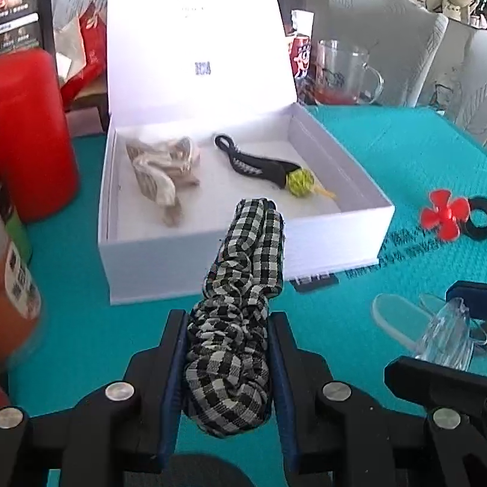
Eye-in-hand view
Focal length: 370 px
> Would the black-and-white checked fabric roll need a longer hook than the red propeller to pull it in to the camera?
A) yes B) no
B
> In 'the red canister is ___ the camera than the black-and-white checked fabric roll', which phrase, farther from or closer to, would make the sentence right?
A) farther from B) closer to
A
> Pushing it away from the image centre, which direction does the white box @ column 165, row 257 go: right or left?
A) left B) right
A
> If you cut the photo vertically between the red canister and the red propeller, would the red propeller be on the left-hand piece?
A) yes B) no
B
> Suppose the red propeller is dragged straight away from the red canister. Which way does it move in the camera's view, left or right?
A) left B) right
B
